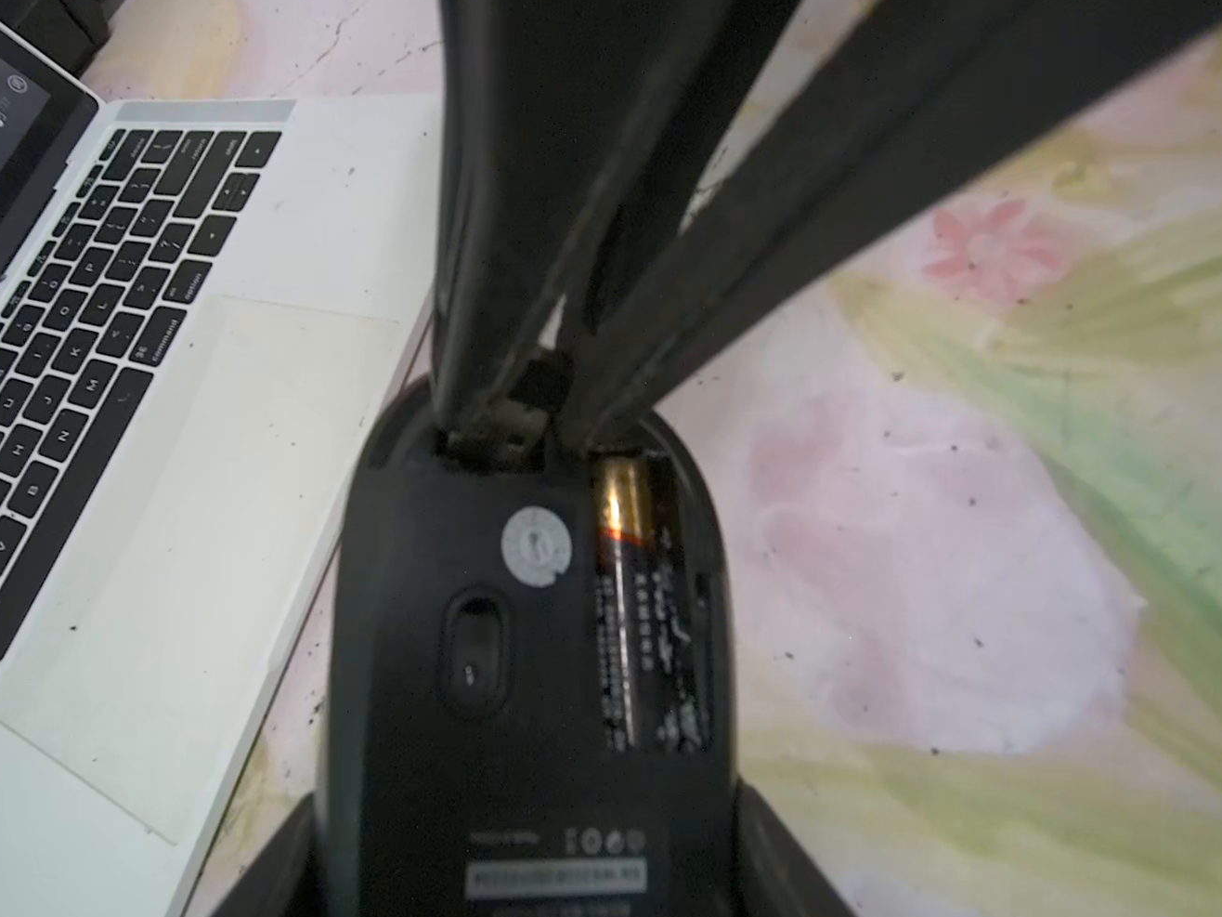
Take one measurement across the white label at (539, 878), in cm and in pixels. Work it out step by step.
Real size ≈ 2.3 cm
Edges: (465, 880), (646, 876)
Apparent size = √((646 − 465)² + (880 − 876)²) = 181 px
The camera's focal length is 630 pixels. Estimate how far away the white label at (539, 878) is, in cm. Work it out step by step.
Depth = focal length × real size ÷ apparent size = 630 × 2.3 ÷ 181 = 8.0 cm
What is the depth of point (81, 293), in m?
0.24
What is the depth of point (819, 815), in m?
0.12
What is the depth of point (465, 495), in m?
0.08
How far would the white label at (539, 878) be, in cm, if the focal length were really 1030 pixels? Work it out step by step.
Depth = focal length × real size ÷ apparent size = 1030 × 2.3 ÷ 181 = 13.1 cm
